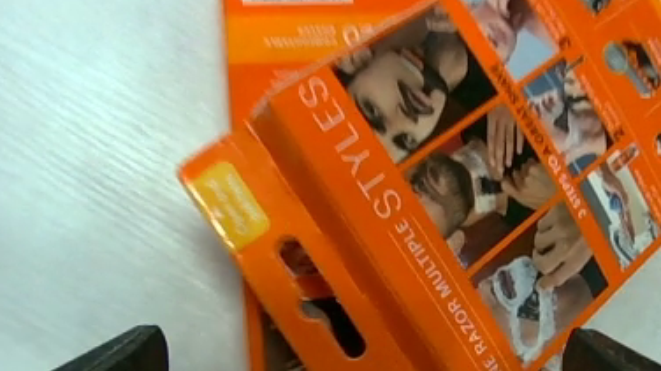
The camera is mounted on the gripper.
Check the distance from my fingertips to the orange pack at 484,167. 6.3 centimeters
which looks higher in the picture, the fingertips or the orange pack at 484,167 the orange pack at 484,167
